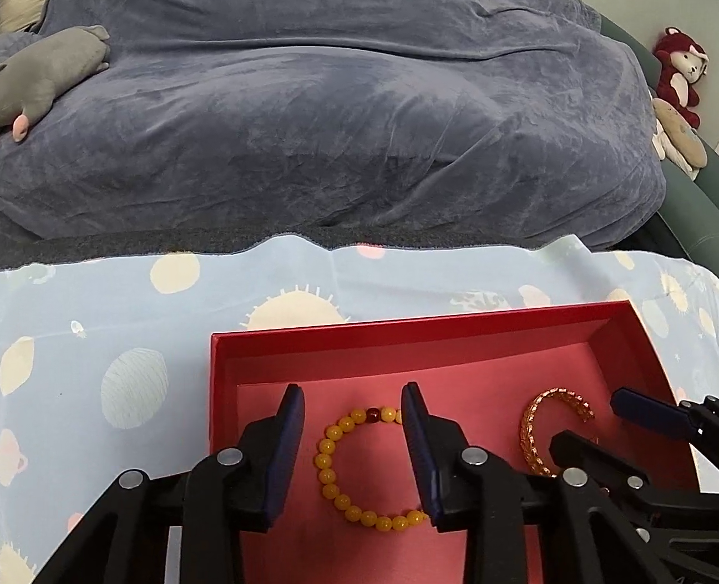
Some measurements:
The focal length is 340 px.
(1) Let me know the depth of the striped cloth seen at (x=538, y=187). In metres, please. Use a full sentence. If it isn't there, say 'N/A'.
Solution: N/A
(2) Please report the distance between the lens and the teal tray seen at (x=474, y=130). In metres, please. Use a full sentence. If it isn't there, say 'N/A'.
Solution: N/A
(3) Which is the more faraway one, the red tray seen at (x=406, y=325) or the surface at (x=309, y=164)? Use a full sentence. If it isn't there, say 'N/A'.
Solution: Between the surface at (x=309, y=164) and the red tray seen at (x=406, y=325), the one that lies farther from the camera is the surface at (x=309, y=164).
(4) what is distance of the blue-grey cover seen at (x=351, y=109) to the camera
In metres, please. Use a full sentence. If it isn't there, say 'N/A'.
Solution: The camera is separated from the blue-grey cover seen at (x=351, y=109) by 0.547 meters.
(5) Can you tell how far the surface at (x=217, y=120) is from the camera? In metres, please. Use a full sentence.
Solution: Looking through the camera, the surface at (x=217, y=120) is about 0.498 meters away.
(6) Could you check which is nearer to the camera, the surface at (x=384, y=123) or the surface at (x=375, y=417)? Use a full sentence.
Solution: Checking the surface at (x=384, y=123) against the surface at (x=375, y=417), the one with less depth is the surface at (x=375, y=417).
